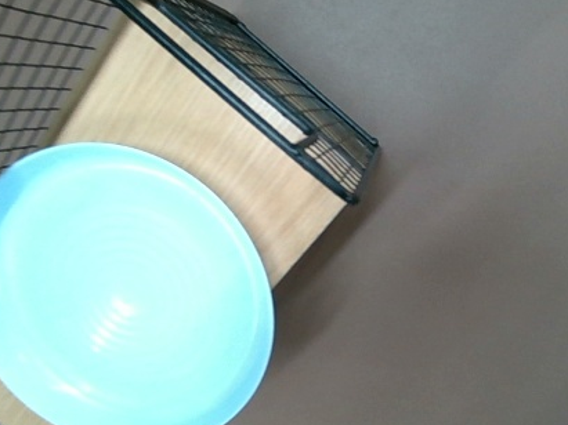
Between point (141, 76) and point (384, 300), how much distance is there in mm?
276

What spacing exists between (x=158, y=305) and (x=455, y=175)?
9.90 inches

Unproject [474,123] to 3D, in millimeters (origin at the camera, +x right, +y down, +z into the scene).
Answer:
(150, -70, 415)

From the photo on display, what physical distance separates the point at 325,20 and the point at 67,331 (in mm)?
290

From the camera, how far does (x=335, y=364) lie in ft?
1.588

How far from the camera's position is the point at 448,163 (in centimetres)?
42.5

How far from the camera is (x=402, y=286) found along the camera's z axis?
17.88 inches

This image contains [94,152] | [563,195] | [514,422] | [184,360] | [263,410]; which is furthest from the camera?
[263,410]

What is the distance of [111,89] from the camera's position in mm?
298

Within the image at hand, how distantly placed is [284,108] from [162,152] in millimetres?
83

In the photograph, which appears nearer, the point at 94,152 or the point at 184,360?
the point at 94,152

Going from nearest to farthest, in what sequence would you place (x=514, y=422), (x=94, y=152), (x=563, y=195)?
(x=94, y=152) → (x=563, y=195) → (x=514, y=422)

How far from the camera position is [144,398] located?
33.9cm

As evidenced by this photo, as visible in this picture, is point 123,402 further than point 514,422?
No

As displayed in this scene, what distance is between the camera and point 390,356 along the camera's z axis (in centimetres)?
47.1

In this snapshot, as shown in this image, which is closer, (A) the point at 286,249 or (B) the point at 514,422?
(A) the point at 286,249

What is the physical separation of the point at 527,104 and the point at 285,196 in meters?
0.230

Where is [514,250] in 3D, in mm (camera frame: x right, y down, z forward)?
(192, 31, 427)

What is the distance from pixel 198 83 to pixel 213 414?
0.190 metres

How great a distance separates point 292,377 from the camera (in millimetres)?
495

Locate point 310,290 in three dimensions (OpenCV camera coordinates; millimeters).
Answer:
(24, 70, 473)

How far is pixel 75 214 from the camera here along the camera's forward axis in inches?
12.48

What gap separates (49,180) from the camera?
310 mm
